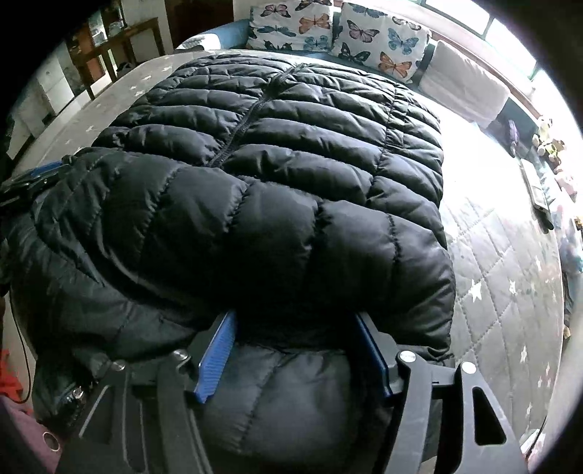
**Distance of pixel 339,181 from the lens?**
The depth of pixel 339,181 is 16.2 cm.

**Distance of pixel 208,374 from the lens?**
The depth of pixel 208,374 is 7.2 cm.

**Distance of pixel 410,123 from the lens?**
The depth of pixel 410,123 is 20.4 cm.

**Distance of pixel 131,319 from the lens?**
The depth of pixel 131,319 is 10.0 cm.

**Distance of pixel 218,66 from the lens?**
The depth of pixel 218,66 is 23.8 cm.

**Distance of pixel 161,290 from the lens?**
The depth of pixel 161,290 is 11.3 cm.

**What is the distance between the camera and pixel 177,177?**
Pixel 177,177 sits 11.6 cm from the camera.

**Pixel 161,290 is how far from pixel 131,319?**
The vector from pixel 131,319 to pixel 161,290 has a length of 2.7 cm.

